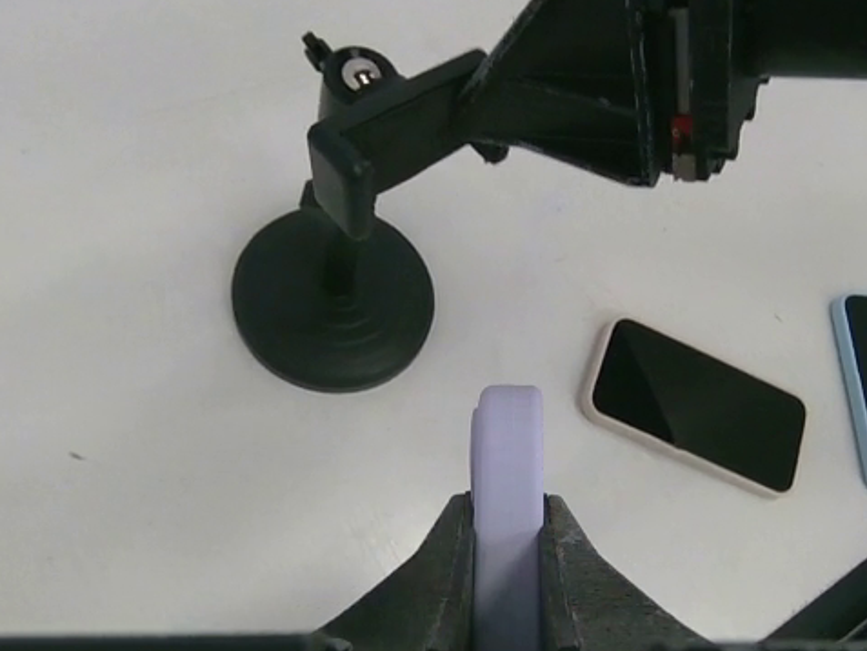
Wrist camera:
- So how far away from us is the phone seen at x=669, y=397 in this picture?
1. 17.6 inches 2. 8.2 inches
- 1.
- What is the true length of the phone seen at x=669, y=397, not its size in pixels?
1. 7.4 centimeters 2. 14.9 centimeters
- 2.
